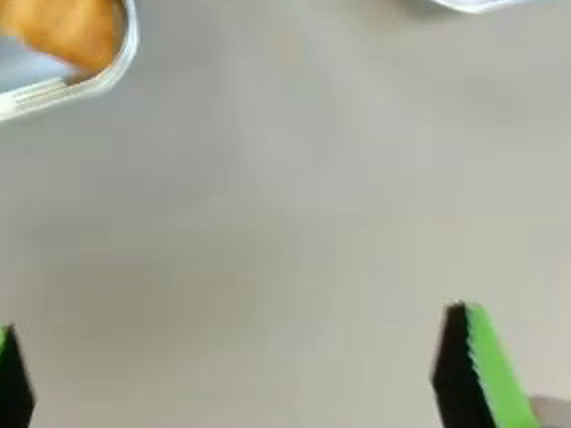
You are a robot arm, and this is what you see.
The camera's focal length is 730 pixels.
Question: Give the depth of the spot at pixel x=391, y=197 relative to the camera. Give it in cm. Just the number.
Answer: 35.4

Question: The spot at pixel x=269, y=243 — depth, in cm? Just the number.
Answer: 35.1

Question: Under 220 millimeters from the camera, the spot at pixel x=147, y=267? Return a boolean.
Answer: false

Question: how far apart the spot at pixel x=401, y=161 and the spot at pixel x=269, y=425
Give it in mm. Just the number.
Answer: 148

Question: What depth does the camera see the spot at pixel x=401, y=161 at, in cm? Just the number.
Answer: 35.2

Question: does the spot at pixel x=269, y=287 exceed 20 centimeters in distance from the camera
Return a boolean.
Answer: true

